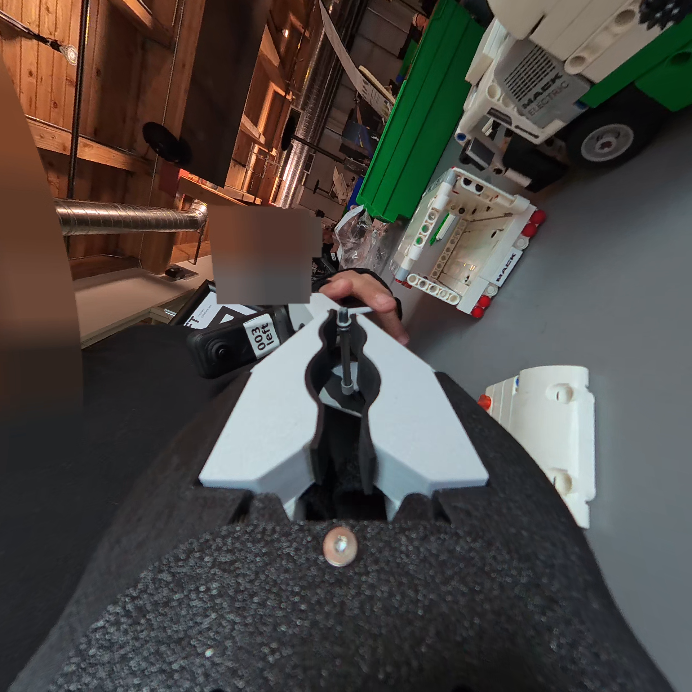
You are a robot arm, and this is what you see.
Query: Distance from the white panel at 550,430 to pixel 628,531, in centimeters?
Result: Around 3.4 centimeters, point to point.
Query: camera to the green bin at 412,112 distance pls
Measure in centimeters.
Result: The green bin at 412,112 sits about 45.6 centimeters away.
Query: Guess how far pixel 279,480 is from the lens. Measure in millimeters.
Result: Looks like 66 millimeters.
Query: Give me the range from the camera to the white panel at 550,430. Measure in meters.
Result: That's 0.110 meters.
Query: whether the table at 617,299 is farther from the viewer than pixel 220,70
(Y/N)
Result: N
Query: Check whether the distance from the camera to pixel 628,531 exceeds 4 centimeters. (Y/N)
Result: Y
